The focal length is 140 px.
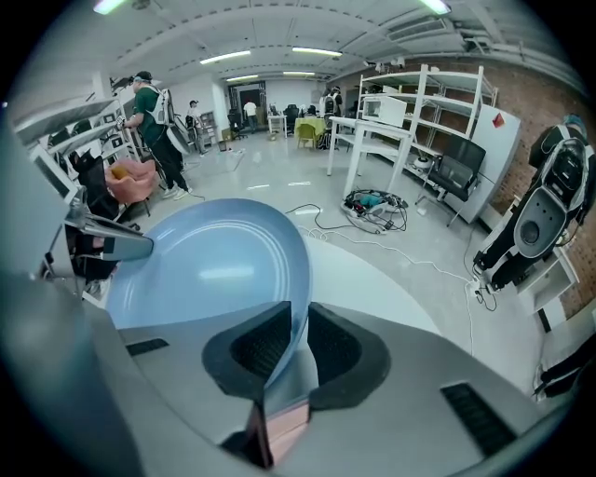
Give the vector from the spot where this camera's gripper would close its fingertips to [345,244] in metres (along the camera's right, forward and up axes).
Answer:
(0.335, 0.903, -0.021)

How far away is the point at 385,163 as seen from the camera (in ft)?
8.152

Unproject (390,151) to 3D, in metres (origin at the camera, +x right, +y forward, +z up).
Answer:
(0.844, 1.079, 0.778)

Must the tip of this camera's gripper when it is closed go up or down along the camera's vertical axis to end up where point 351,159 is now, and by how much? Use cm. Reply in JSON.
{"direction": "up", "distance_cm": 71.9}

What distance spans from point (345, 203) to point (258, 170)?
152.8 cm

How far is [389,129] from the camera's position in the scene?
2.993ft

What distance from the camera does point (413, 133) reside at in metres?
1.655

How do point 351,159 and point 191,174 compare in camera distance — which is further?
point 191,174

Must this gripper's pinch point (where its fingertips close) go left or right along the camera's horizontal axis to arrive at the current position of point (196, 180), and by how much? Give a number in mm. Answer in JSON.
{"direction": "left", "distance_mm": 1747}

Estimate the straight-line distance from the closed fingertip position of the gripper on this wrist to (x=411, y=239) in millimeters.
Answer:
1339

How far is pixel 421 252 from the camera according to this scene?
945mm

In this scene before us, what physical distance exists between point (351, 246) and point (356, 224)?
24.7cm

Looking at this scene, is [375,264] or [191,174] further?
[191,174]

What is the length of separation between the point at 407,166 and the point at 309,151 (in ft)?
6.421

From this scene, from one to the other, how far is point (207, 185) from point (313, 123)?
229.7cm

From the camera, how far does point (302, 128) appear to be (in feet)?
8.457

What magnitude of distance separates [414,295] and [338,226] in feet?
2.450

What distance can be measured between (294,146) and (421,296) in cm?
367.7

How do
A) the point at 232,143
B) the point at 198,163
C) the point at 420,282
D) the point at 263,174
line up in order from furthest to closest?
the point at 232,143 > the point at 198,163 > the point at 263,174 > the point at 420,282

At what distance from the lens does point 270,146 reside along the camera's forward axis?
322.1 cm

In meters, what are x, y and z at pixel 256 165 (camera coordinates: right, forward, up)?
(-0.755, 2.240, 1.193)

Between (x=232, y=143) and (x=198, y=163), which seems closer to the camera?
(x=198, y=163)

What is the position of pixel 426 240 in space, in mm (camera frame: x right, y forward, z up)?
(1128, 1024, -57)

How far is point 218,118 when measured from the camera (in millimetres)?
4017

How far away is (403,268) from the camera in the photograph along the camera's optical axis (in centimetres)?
85.4

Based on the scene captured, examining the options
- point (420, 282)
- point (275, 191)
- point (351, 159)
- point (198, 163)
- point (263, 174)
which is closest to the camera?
point (420, 282)

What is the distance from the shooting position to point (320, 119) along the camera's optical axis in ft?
7.770
